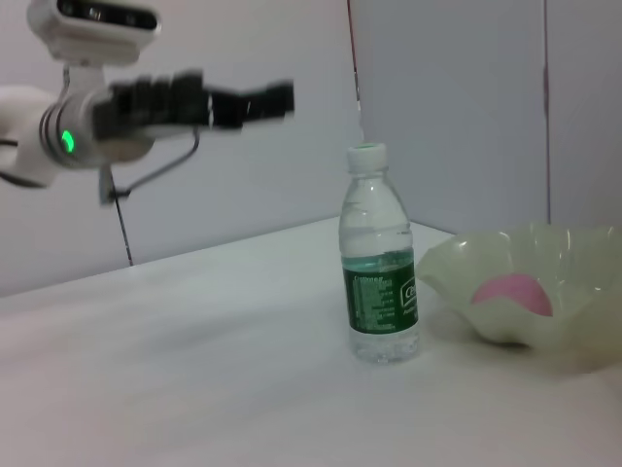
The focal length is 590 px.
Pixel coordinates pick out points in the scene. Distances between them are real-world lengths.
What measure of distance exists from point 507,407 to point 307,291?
303 mm

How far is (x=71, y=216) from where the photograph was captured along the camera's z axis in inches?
32.56

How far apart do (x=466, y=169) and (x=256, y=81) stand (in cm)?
34.7

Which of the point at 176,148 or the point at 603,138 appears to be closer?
the point at 603,138

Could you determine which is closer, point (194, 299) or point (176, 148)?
point (194, 299)

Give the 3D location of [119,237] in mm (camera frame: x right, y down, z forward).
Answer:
(-288, 4, 859)

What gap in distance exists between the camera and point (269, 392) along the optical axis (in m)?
0.47

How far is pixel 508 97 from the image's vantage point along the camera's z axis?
2.161 feet

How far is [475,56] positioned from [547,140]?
0.14 meters

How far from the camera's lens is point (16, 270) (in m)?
0.81

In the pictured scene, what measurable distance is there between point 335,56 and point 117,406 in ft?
2.11

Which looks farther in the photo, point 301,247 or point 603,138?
point 301,247

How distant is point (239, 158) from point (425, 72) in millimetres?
304

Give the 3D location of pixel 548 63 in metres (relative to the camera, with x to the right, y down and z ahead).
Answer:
(0.233, -0.173, 0.599)

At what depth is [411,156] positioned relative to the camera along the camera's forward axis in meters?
0.86

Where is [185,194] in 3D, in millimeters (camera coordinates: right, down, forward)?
(-199, -62, 884)

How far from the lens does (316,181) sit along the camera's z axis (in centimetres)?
96.4

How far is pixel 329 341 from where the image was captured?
0.54 meters

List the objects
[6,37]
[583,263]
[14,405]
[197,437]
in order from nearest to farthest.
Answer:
[197,437] < [14,405] < [583,263] < [6,37]

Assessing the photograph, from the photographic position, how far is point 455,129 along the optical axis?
0.76 metres

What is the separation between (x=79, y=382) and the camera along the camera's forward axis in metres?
0.53

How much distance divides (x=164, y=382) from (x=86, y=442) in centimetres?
8.6

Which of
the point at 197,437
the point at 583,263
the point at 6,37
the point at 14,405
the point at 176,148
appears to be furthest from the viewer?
the point at 176,148
